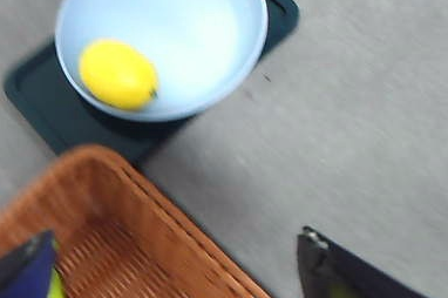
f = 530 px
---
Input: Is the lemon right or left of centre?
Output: Left.
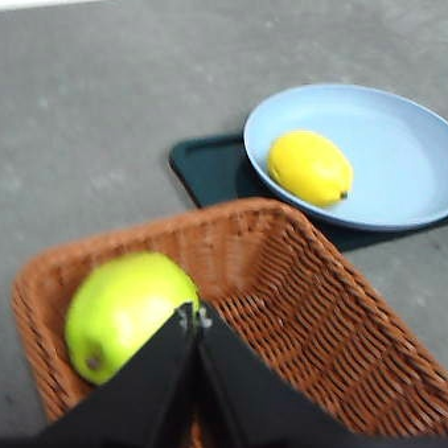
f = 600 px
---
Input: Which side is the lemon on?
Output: Right.
